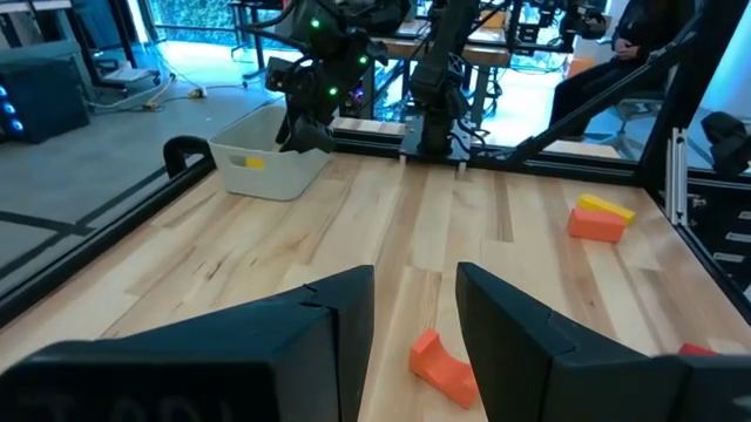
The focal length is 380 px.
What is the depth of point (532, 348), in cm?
6.2
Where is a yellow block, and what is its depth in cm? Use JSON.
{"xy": [590, 203], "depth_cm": 56.1}
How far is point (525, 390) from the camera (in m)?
0.065
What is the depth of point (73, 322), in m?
0.370
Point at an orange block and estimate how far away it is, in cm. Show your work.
Position in the image: (447, 374)
Opposite edges: (431, 385), (456, 360)
Apparent size = √((456 - 431)² + (385 - 360)²) = 35 px
Real size ≈ 3.0 cm
Depth = focal length · real size / apparent size = 380 · 3.0 / 35 = 32.6 cm
